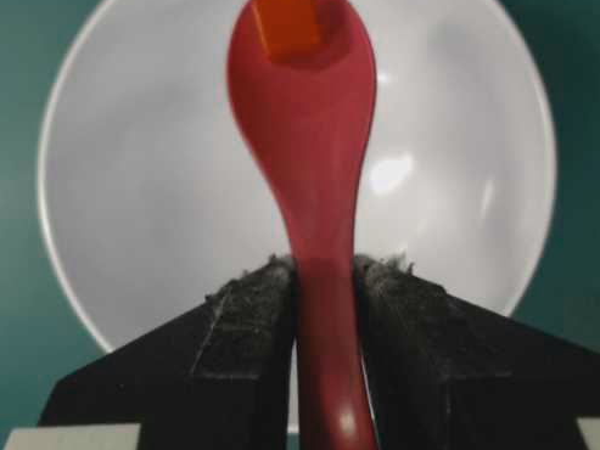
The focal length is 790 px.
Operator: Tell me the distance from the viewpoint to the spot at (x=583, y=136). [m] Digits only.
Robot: 0.278
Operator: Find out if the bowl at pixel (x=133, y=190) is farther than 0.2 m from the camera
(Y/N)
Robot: Y
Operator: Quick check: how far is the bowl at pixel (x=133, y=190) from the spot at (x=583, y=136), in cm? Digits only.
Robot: 15.6
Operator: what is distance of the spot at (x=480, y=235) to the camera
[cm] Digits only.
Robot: 23.6
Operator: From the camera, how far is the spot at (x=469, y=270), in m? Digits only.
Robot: 0.236
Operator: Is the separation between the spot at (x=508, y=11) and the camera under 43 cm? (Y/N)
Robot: Y
